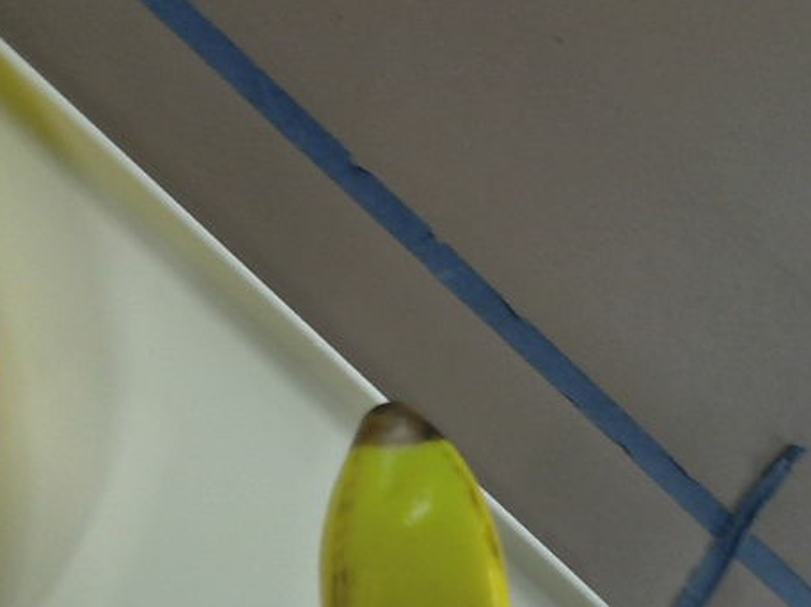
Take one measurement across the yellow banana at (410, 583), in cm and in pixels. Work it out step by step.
Real size ≈ 2.9 cm
Endpoints: (322, 589), (504, 577)
Size in the image = sqrt((504 - 322)^2 + (589 - 577)^2) = 182 px
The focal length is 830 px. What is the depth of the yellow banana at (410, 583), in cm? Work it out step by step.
Depth = focal length * real size / size in the image = 830 * 2.9 / 182 = 13.2 cm
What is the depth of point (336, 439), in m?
0.230
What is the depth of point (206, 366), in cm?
22.2
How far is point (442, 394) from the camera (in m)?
0.241
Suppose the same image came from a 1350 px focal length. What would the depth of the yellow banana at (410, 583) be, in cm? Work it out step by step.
Depth = focal length * real size / size in the image = 1350 * 2.9 / 182 = 21.5 cm
